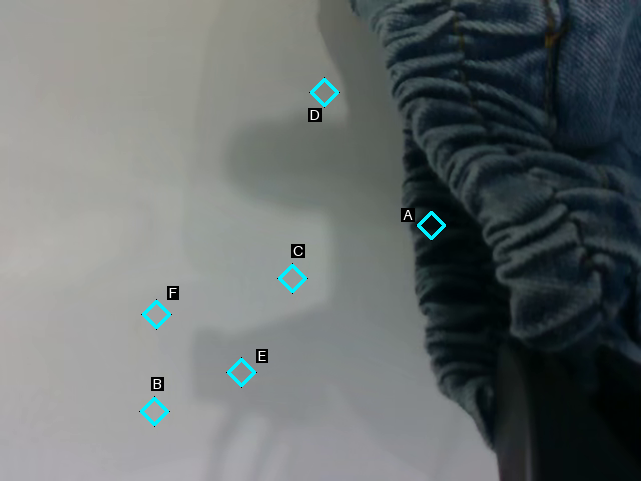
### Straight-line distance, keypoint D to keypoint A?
7.5 cm.

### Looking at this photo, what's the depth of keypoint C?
21.4 cm.

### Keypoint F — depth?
21.5 cm.

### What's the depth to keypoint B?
21.7 cm.

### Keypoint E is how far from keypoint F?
3.6 cm.

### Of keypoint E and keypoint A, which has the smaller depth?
Keypoint A.

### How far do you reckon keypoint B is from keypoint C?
6.7 cm.

